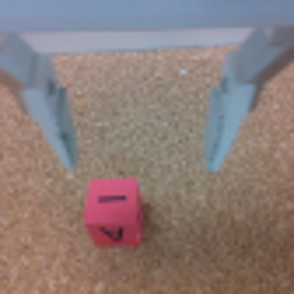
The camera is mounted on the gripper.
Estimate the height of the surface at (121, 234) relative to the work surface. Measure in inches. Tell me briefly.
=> It's 0.7 inches up.
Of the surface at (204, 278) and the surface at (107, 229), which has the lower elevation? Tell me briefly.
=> It's the surface at (204, 278).
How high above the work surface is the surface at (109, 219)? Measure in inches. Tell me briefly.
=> It's 1.3 inches up.
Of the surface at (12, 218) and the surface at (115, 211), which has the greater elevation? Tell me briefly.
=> The surface at (115, 211) is higher.
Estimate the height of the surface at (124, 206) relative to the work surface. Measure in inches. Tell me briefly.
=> It's 1.3 inches up.
